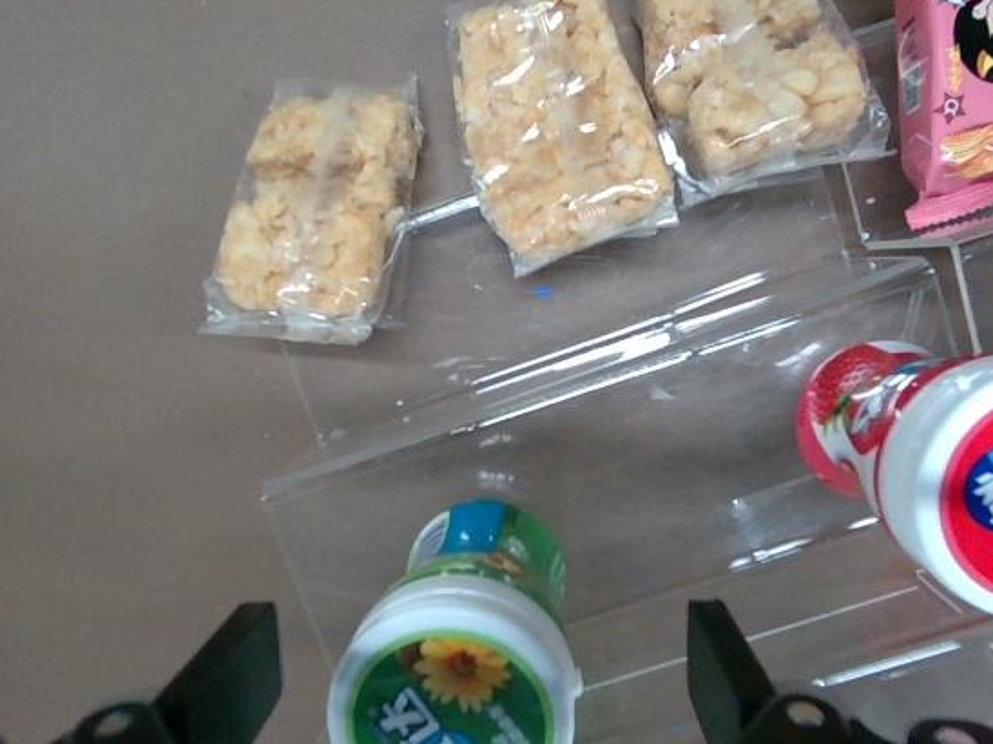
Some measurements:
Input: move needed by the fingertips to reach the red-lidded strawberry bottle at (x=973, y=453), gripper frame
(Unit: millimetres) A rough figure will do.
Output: Right 99 mm / up 38 mm / back 10 mm
